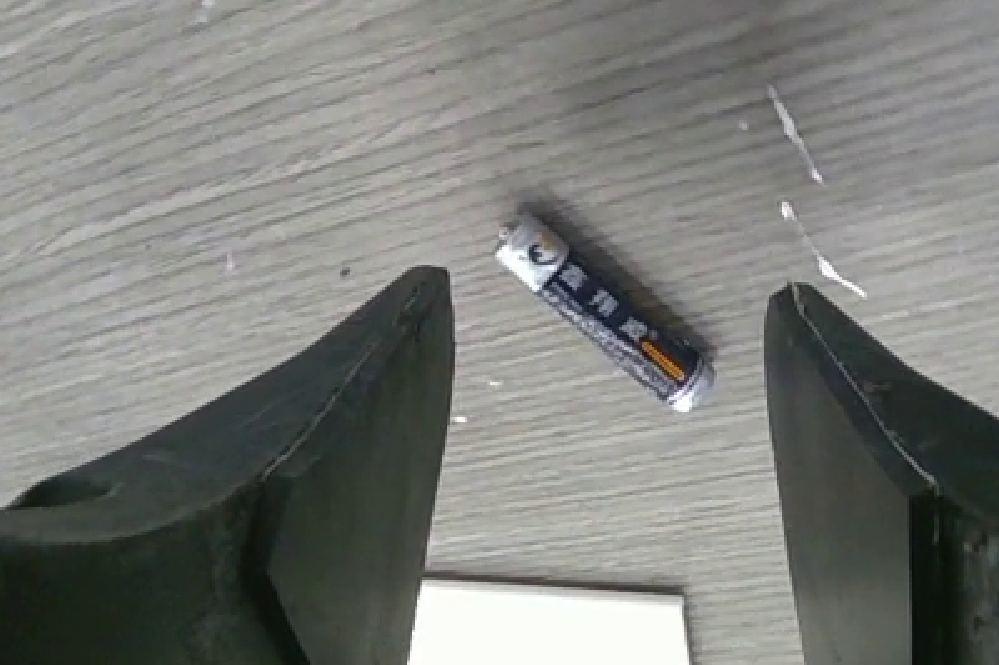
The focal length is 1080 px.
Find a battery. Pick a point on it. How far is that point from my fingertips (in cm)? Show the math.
Where the fingertips would meet: pixel (605, 301), depth ≈ 14.9 cm
Battery: pixel (605, 308), depth ≈ 17.8 cm
Ahead = object depth - fingertip depth = 17.8 - 14.9 = 2.9 cm
Right of the fingertips ≈ -0.1 cm
Down from the fingertips ≈ 0.5 cm
Straight-line distance = √(ahead² + right² + down²) = √(2.9² + (-0.1)² + 0.5²) = 2.9 cm
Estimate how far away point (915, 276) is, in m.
0.17
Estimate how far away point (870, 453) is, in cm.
8.6
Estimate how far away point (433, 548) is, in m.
0.22
